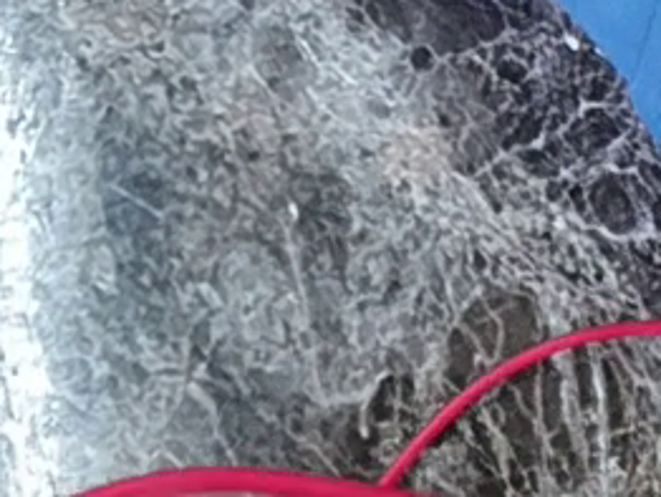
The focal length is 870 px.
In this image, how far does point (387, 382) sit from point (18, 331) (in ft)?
0.17

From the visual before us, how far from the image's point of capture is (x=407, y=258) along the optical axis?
0.375 feet

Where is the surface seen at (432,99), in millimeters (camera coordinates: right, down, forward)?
(14, -20, 118)

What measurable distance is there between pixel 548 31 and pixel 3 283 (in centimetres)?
8.6

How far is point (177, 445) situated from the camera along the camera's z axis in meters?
0.11

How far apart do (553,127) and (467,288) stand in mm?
25

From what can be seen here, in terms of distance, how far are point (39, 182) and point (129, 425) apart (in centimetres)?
3.8

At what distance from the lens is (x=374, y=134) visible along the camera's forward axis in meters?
0.12

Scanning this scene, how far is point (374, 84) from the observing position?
11.9 centimetres

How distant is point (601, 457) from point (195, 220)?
0.06m

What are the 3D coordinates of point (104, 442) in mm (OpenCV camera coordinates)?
(-30, 27, 113)

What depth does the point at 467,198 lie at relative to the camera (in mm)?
115

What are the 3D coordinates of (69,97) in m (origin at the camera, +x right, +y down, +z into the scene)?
(-0.039, -0.023, 0.124)

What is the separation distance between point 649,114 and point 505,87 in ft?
0.10

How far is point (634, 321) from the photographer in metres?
0.11

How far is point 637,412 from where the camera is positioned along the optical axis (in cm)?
10.7

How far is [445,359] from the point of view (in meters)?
0.11

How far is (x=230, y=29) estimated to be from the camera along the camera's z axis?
0.404ft
